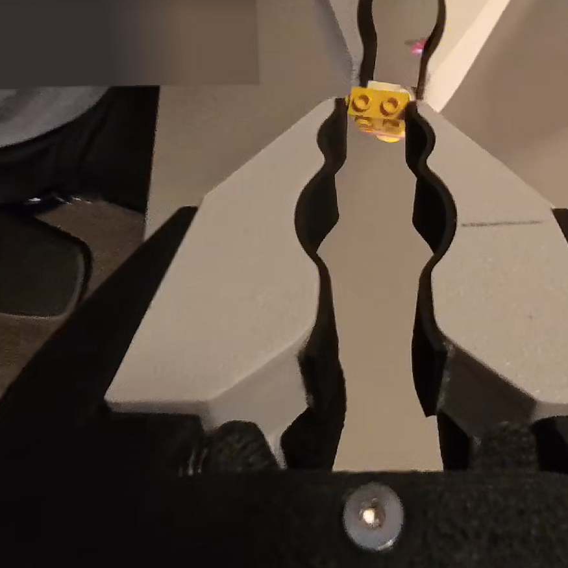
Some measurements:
### Can you tell how far pixel (112,240) is from the camera?
1) 72.9 centimetres 2) 119.3 centimetres
2

### I want to know how far pixel (343,43) is from the camera.
1) 7.8 centimetres 2) 14.4 centimetres
2

### Am I right that pixel (357,63) is closer to the camera than pixel (16,134), or not?
1) No 2) Yes
2

### how far away is pixel (168,259) from the camera in this shot
1) 5.3 centimetres 2) 1.8 centimetres 3) 3.1 centimetres 4) 9.1 centimetres
4

